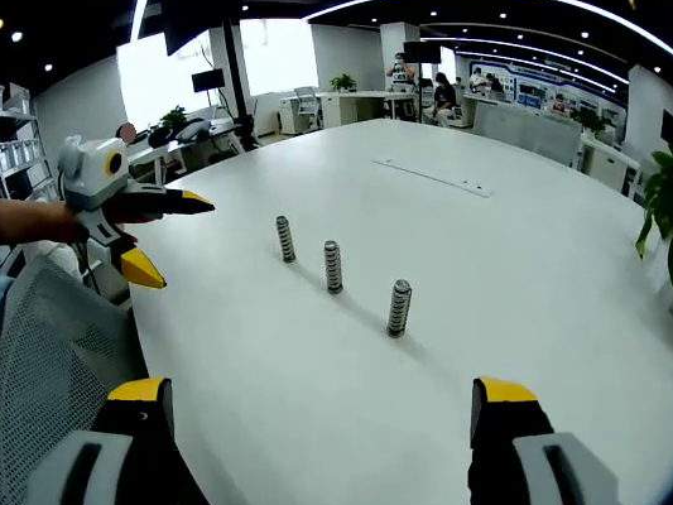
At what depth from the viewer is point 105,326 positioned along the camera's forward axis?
0.695 ft

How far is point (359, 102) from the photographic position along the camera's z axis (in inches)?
143.81

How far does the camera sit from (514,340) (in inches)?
8.00

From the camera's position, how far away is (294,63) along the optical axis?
4.049 m

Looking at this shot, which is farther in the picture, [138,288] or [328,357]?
[138,288]

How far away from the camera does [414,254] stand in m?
0.319

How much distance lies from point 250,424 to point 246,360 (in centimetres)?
6.3

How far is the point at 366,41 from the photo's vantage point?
4.627 metres

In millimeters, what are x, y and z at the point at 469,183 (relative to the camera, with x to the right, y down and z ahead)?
(276, -143, 493)

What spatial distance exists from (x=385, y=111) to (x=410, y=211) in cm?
417.4

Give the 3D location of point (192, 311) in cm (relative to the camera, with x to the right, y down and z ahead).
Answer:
(-16.2, 6.6, 26.5)

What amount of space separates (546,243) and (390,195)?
11.08 inches

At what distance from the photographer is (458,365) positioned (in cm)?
19.4

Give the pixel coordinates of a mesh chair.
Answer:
[28,361]

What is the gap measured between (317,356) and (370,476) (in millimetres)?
112

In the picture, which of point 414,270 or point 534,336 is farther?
point 414,270

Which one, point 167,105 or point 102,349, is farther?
point 167,105

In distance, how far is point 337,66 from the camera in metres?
4.541
